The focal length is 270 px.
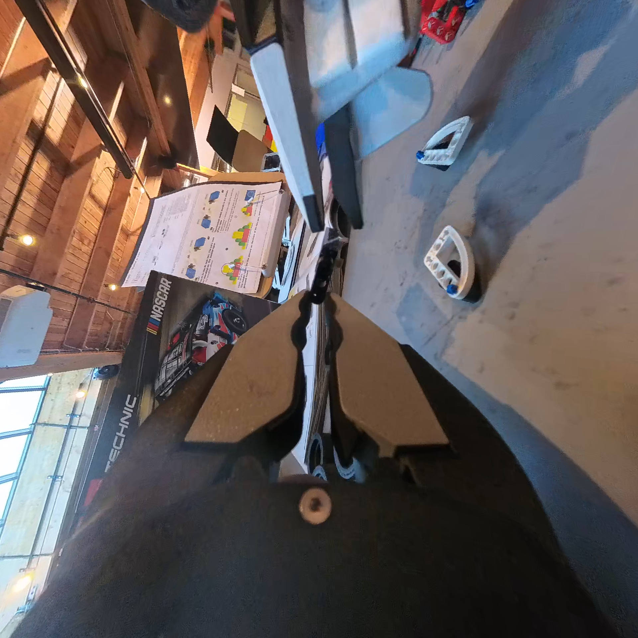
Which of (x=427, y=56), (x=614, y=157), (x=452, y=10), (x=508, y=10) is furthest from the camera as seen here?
(x=427, y=56)

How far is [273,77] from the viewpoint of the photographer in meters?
0.098

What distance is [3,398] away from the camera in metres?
4.212

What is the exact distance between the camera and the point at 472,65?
172 millimetres

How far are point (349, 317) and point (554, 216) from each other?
0.289 ft

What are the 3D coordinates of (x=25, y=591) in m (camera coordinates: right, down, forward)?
(-4.873, 4.515, 4.438)

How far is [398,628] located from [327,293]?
0.348 feet

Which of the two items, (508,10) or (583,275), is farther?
(508,10)

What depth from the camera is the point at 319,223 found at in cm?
12.0

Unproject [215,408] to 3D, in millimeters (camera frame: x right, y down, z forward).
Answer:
(-28, 24, 72)

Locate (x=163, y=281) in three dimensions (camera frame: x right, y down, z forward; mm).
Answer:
(-263, -64, 454)

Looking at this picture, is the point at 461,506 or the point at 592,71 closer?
the point at 461,506

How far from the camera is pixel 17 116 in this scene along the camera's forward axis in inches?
105.27

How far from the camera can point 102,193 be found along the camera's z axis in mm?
4721

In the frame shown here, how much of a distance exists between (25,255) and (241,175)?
448.9 centimetres

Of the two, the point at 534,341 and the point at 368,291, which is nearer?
the point at 534,341

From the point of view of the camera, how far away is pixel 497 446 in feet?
0.209

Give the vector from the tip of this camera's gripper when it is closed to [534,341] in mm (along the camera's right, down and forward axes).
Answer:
(81, 24, -52)

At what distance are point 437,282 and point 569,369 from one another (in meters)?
0.081

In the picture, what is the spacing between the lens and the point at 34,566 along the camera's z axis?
457.7cm

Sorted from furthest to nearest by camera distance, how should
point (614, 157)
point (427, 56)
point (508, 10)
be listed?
point (427, 56)
point (508, 10)
point (614, 157)

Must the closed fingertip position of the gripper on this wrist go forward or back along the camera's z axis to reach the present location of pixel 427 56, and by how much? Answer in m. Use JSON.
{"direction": "forward", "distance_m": 0.084}

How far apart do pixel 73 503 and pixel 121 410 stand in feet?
22.373

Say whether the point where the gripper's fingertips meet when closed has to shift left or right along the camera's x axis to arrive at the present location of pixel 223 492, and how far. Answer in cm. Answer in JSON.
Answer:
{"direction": "left", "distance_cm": 1.8}

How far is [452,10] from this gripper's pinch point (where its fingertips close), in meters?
0.230

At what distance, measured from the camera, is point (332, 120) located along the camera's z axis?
6.07 inches

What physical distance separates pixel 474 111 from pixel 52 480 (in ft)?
24.448
